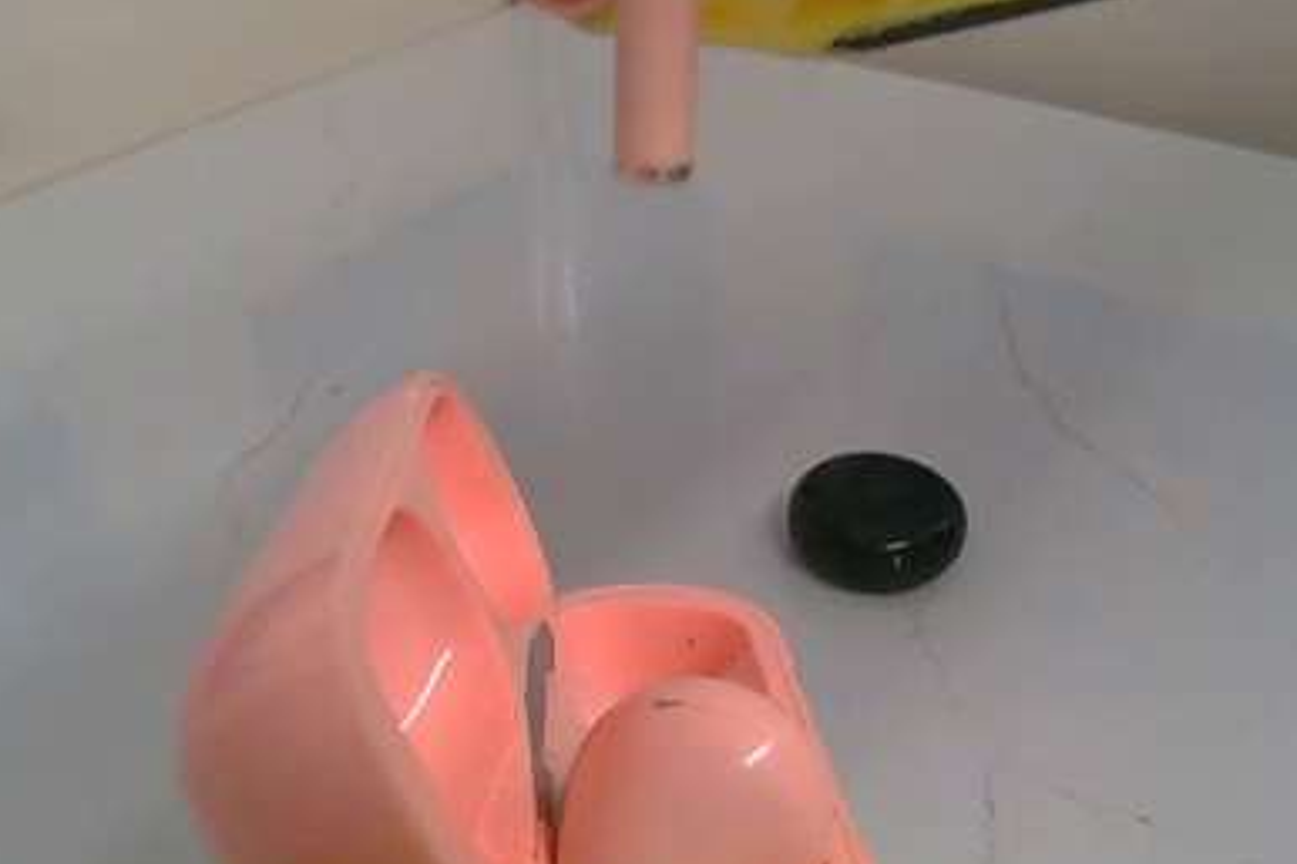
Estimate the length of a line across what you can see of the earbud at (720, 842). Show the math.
Physical size ≈ 1.5 cm
Endpoints: (559, 842), (828, 842)
Apparent size = 828 − 559 = 269 px
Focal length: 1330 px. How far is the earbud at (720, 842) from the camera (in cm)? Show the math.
Depth = focal length × physical size ÷ apparent size = 1330 × 1.5 ÷ 269 = 7.4 cm
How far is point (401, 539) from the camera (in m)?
0.076
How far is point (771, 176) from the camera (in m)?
0.592
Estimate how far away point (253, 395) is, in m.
0.437
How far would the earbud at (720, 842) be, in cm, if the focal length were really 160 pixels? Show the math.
Depth = focal length × physical size ÷ apparent size = 160 × 1.5 ÷ 269 = 0.9 cm
